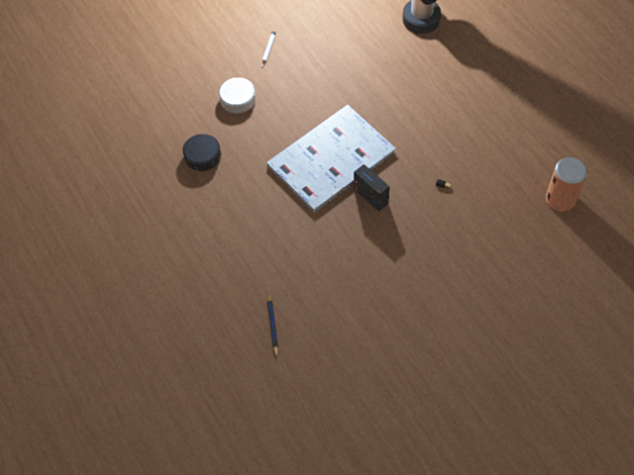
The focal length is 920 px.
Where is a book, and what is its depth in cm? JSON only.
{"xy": [330, 157], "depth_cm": 207.9}
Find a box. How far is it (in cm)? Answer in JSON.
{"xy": [370, 187], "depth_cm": 197.1}
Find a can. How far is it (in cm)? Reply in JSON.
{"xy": [237, 95], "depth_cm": 215.1}
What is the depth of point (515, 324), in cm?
187.9
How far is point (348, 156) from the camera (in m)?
2.078
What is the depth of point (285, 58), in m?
2.245
